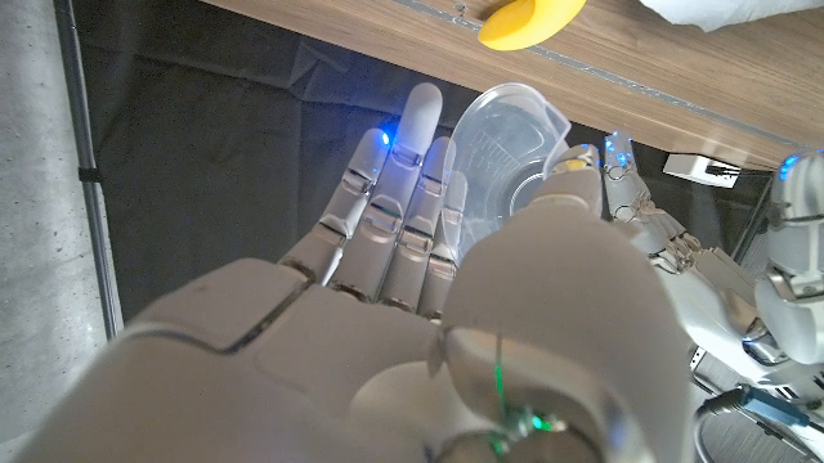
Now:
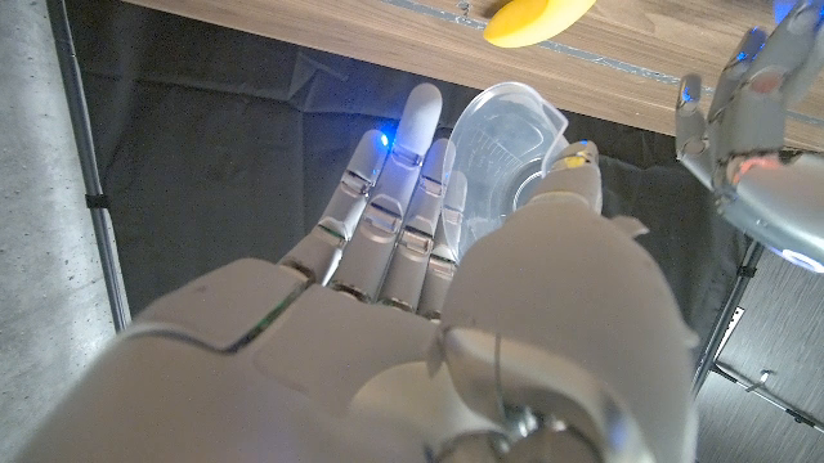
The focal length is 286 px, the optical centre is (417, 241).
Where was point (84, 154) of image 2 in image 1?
[79, 127]
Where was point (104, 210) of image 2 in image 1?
[97, 184]
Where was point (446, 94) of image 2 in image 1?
[444, 93]
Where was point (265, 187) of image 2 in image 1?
[261, 172]
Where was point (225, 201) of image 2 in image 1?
[220, 183]
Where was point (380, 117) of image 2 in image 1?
[378, 111]
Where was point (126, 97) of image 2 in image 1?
[125, 72]
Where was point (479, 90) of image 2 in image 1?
[476, 90]
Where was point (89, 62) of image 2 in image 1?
[89, 35]
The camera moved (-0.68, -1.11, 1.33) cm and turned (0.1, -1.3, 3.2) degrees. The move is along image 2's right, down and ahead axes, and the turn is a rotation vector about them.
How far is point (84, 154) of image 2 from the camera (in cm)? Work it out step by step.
Match in image 1: (79, 127)
Lens distortion: small, but non-square pixels can throw off triangulation
Estimated depth ≈ 52.1 cm
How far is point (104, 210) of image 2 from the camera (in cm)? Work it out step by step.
Match in image 1: (97, 184)
Lens distortion: small
Corrected for the turn = (97, 184) rotated by (-0.1, 1.3, -3.2) degrees = (109, 203)
Shift in y = 203 − 210 = -7 px, too small to triangulate
Estimated depth ≈ 55.6 cm
